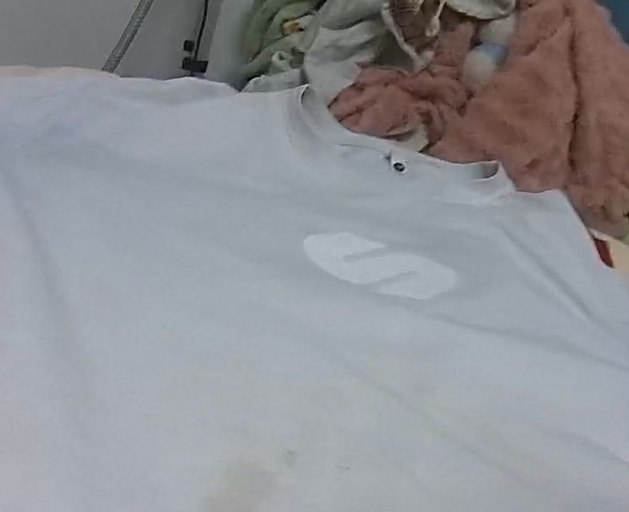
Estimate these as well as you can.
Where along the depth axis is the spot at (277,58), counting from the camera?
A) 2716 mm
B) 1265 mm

B) 1265 mm

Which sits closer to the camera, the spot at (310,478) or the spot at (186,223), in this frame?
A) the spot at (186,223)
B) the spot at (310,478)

B) the spot at (310,478)

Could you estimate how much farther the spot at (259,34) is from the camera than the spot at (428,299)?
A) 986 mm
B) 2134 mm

A) 986 mm

